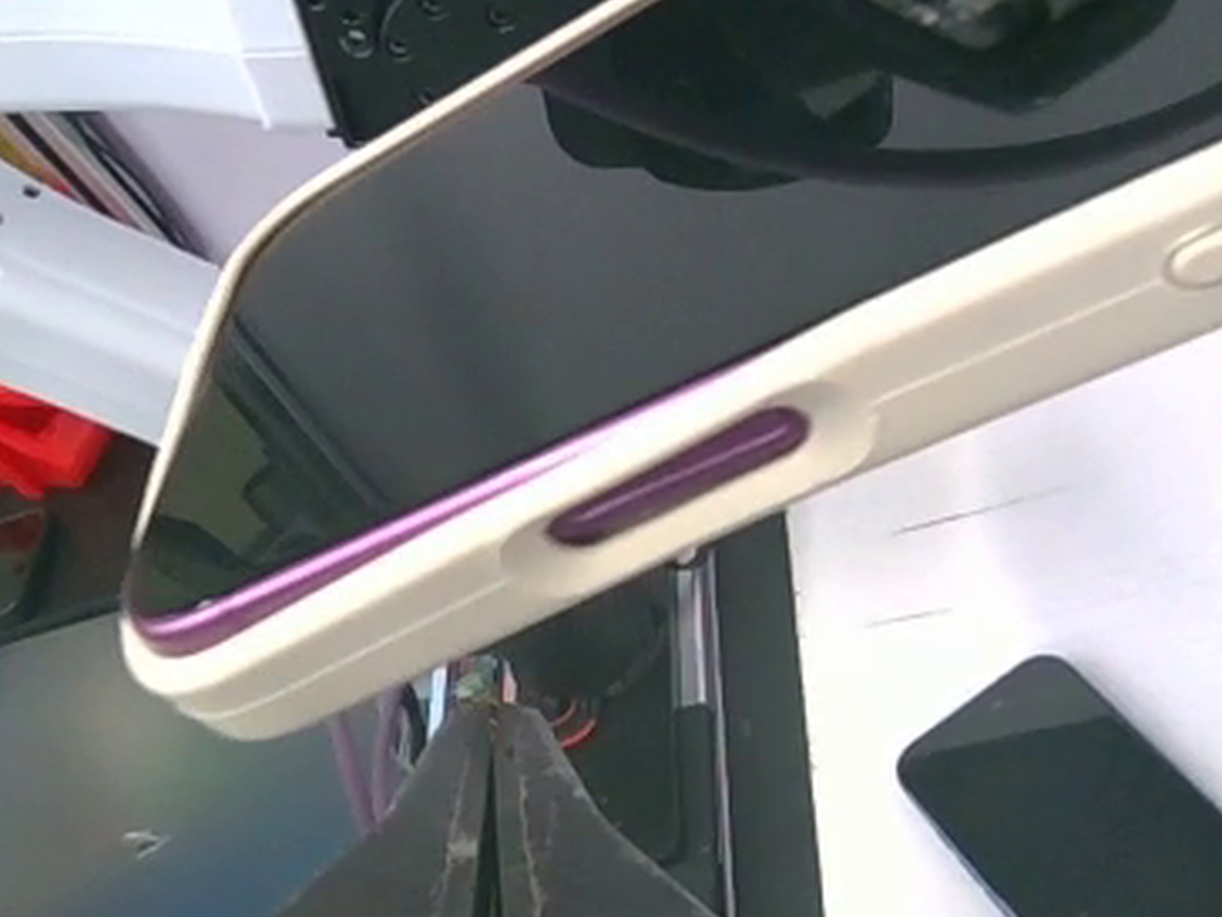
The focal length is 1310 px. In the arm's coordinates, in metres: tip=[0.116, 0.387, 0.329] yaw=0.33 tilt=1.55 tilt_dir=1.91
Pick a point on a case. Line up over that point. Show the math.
Case: pixel (1039, 317)
Spot straight below the gripper: (492, 739)
Error right in the image ≈ 0.065 m
Error up in the image ≈ -0.018 m (measured parallel to the ground, though from here the point appears above the landing spot)
Image right, in the arm's axes = (cos(yaw), sin(yaw)) = (cos(0.33), sin(0.33)) = (0.946, 0.324)
Image up, in the arm's axes = (-sin(yaw), cos(yaw)) = (-0.324, 0.946)
Move = error right × image right + error up × image up = 0.065 × (0.946, 0.324) + (-0.018) × (-0.324, 0.946) = (0.067, 0.004) m
New position = tip + move = (0.116, 0.387) + (0.067, 0.004) = (0.183, 0.391) m
Length of the move = √(0.067² + 0.004²) = 0.067 m
Already lined up (within 0.02 m)? 0.067 ≥ 0.02, so no
